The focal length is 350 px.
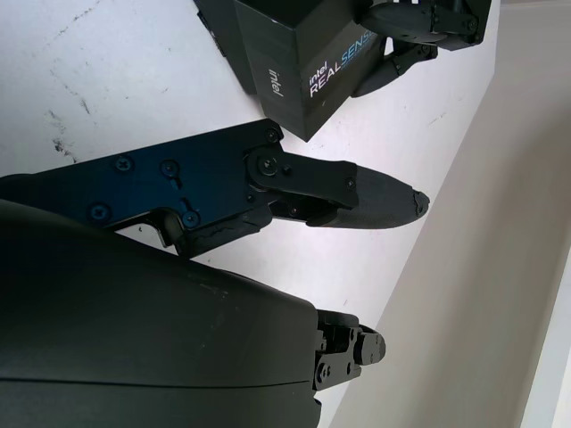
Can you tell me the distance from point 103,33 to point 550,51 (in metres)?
1.407

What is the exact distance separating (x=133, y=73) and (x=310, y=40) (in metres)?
0.092

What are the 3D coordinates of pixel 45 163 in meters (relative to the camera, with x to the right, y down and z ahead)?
(-0.113, -0.023, 0.159)

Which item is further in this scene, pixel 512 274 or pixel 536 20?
pixel 536 20

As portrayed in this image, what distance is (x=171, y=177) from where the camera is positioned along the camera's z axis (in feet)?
0.251

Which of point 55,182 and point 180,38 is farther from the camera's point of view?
point 180,38

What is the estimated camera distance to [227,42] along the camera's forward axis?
203 millimetres

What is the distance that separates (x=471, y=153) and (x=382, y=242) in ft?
2.195

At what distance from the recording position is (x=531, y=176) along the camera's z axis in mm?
1001

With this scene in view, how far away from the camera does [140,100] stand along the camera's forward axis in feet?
0.606

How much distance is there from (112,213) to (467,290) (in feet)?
3.143

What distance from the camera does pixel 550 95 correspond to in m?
1.069

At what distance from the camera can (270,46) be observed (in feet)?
0.599

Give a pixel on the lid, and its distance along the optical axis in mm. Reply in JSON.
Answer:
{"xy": [308, 53], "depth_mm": 184}

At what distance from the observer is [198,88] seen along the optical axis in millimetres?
211

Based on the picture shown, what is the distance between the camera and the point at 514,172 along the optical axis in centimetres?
101.6

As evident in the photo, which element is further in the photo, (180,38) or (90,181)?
(180,38)

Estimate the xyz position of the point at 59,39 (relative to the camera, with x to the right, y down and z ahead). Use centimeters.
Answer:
(-10.1, -7.5, 15.0)
